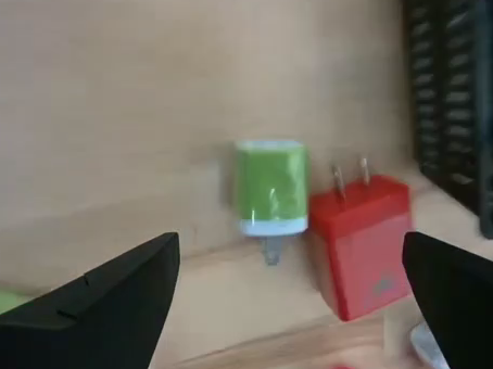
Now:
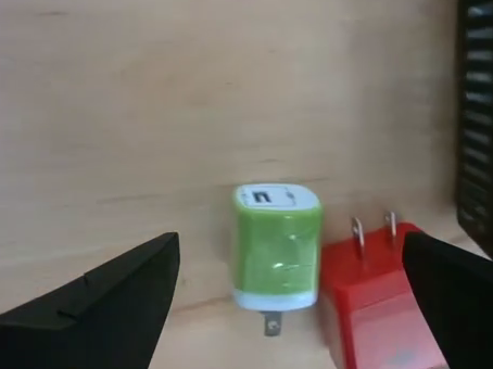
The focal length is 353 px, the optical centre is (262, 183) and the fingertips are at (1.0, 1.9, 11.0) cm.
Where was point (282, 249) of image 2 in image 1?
[276, 181]
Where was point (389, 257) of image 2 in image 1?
[365, 195]
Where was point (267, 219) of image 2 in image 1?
[262, 155]
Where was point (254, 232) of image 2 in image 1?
[252, 167]
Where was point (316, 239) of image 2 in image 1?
[303, 175]
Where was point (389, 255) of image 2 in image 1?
[365, 194]
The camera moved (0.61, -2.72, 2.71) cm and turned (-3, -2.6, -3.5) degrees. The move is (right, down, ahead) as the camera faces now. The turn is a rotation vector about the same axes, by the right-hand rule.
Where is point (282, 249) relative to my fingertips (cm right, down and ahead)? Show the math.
Match in image 1: (276, 181)
Lens distortion: small
With the camera's turn undone = (276, 181) rotated by (3, 2.6, 3.5) degrees = (293, 164)
Disparity in y = 164 - 249 = -85 px
Pixels from centre = 164 - 183 = -19 px
Depth = (focal length · move down - pixels from centre · move ahead) / disparity = (353 · (-2.72) - (-19) · 2.71) / (-85) = (-960.16 - (-51.49)) / (-85) = -908.67 / (-85) = 10.7 cm
Right of the camera = (x - centre x) · depth / focal length = (282 - 262) · 10.7 / 353 = 0.6 cm
Down from the camera = (y - centre y) · depth / focal length = (249 - 183) · 10.7 / 353 = 2.0 cm
From the fingertips = (right, down, depth) - fingertips = (0.6, 2.0, 10.7) - (1.0, 1.9, 11.0) = (-0.4, 0.1, -0.3) cm
Would the fingertips close on that exact spot? yes
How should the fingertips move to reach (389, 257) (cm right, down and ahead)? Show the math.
Match in image 1: (365, 195)
Lens distortion: small
With the camera's turn undone = (365, 195) rotated by (3, 2.6, 3.5) degrees = (382, 183)
Disparity in y = 183 - 257 = -74 px
Pixels from centre = 183 - 183 = 0 px
Depth = (focal length · move down - pixels from centre · move ahead) / disparity = (353 · (-2.72) - 0 · 2.71) / (-74) = (-960.16 - 0) / (-74) = -960.16 / (-74) = 13.0 cm
Right of the camera = (x - centre x) · depth / focal length = (389 - 262) · 13.0 / 353 = 4.7 cm
Down from the camera = (y - centre y) · depth / focal length = (257 - 183) · 13.0 / 353 = 2.7 cm
From the fingertips = (right, down, depth) - fingertips = (4.7, 2.7, 13.0) - (1.0, 1.9, 11.0) = (3.7, 0.8, 2.0) cm
Would the fingertips close on that exact spot? no
